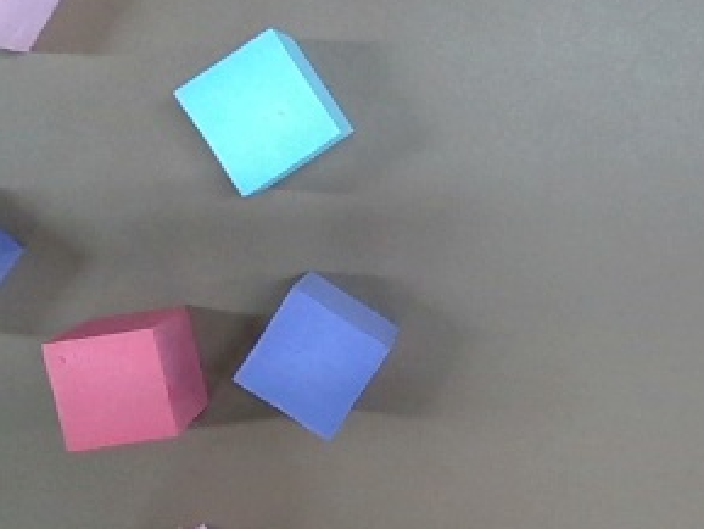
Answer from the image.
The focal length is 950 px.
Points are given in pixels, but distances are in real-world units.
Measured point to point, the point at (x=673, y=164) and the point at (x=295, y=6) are 22.5 centimetres apart.
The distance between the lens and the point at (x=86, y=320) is 57.2 centimetres.
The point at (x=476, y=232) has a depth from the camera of 53.2 centimetres.
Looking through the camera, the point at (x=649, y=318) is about 52.5 centimetres away.
